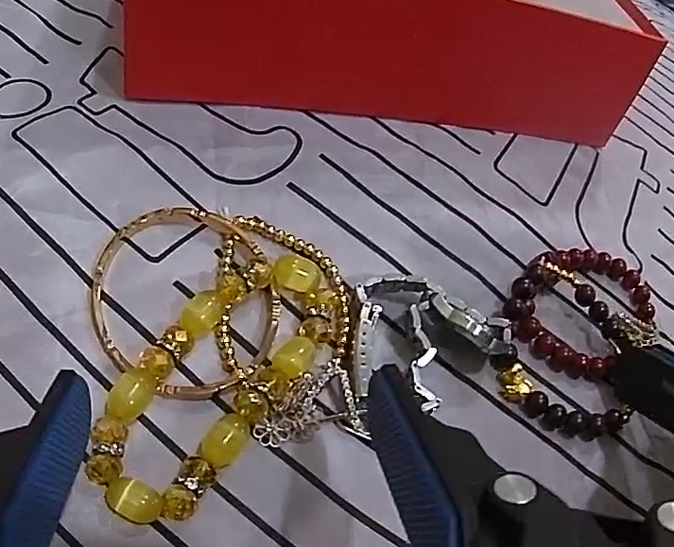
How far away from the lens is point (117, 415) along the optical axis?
0.138 m

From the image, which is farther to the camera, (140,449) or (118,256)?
(118,256)

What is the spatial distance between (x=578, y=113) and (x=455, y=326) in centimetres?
13.9

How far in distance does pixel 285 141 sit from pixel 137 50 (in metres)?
0.064

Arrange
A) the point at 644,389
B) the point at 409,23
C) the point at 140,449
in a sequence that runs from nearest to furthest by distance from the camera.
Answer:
the point at 140,449 → the point at 644,389 → the point at 409,23

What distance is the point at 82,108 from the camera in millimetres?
198

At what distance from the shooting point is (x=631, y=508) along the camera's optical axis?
0.546 ft

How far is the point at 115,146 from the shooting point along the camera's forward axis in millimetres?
190

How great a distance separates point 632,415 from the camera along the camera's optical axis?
18.8 centimetres

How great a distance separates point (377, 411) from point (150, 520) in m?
0.063

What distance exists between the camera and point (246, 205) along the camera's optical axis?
0.629 ft

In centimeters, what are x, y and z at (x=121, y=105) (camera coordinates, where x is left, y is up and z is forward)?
(8.1, 6.4, 20.4)

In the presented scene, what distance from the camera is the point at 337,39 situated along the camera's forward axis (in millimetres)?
197

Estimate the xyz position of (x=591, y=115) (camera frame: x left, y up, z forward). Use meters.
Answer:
(-0.122, 0.070, 0.248)

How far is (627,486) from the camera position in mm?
171

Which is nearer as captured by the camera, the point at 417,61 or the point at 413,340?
the point at 413,340

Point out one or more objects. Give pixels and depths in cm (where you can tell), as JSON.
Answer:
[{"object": "yellow bead bracelet", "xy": [186, 394]}, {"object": "silver watch", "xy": [423, 318], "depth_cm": 17.0}, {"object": "red box", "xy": [377, 56], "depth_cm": 20.6}, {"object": "dark red bead bracelet", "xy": [575, 328]}]
